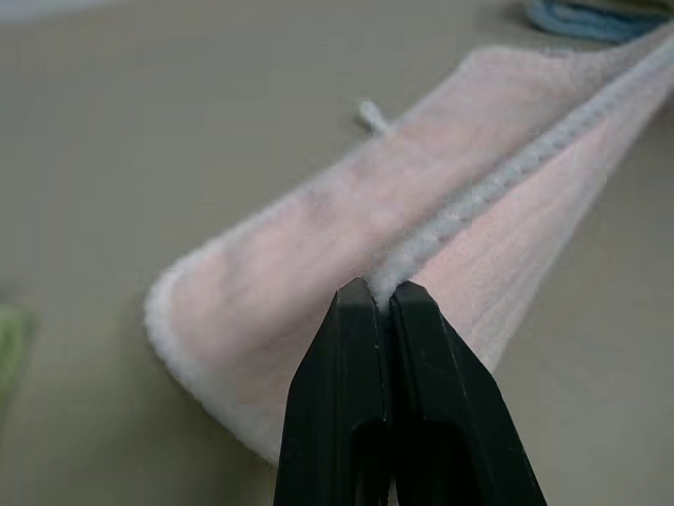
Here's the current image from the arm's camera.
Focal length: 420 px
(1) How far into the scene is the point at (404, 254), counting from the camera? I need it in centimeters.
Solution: 9.6
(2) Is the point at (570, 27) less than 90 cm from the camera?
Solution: yes
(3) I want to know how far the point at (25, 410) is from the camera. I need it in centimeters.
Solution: 17.0
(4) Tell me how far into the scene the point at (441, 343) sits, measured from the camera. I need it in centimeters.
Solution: 6.9
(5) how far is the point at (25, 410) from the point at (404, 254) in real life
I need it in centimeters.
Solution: 17.4
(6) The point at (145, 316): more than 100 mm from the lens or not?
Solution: yes
